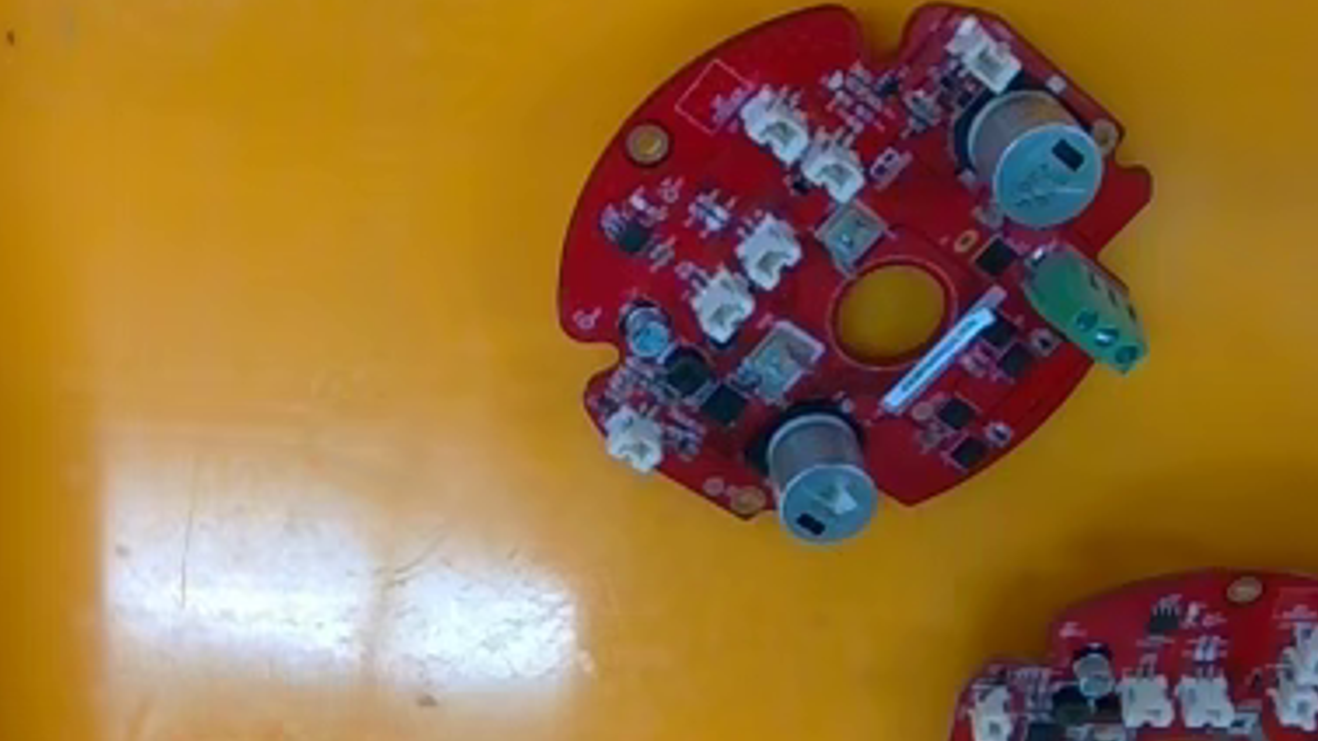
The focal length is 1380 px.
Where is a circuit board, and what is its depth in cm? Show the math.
Position in the image: (718, 246)
Endpoints: (559, 268), (1094, 252)
Span in the image = √((1094 - 559)² + (268 - 252)²) = 535 px
Real span ≈ 8.5 cm
Depth = focal length × real span / span in the image = 1380 × 8.5 / 535 = 21.9 cm
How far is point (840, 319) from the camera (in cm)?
22.5
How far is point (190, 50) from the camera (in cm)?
20.8
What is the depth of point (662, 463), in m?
0.230
